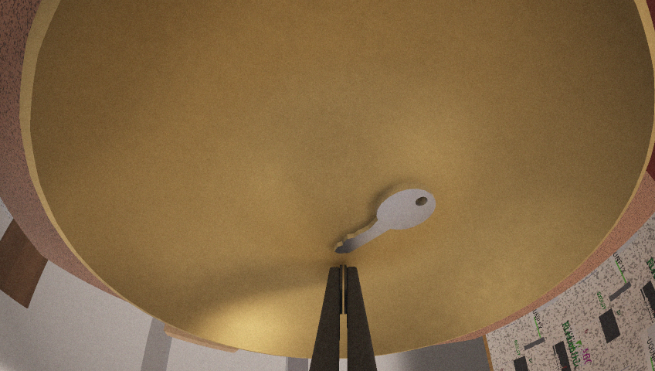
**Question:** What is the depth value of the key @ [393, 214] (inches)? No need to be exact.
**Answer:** It's about 3 in away.

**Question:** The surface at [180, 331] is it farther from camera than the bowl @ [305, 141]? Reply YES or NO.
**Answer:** YES.

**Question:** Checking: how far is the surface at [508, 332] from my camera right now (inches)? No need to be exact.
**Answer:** Estimated at 14 in.

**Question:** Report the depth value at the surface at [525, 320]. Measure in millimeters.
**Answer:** Looks like 337 mm.

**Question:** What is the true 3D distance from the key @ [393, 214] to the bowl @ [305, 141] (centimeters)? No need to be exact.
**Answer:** Looks like 4 cm.

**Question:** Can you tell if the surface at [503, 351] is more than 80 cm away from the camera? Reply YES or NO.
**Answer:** NO.

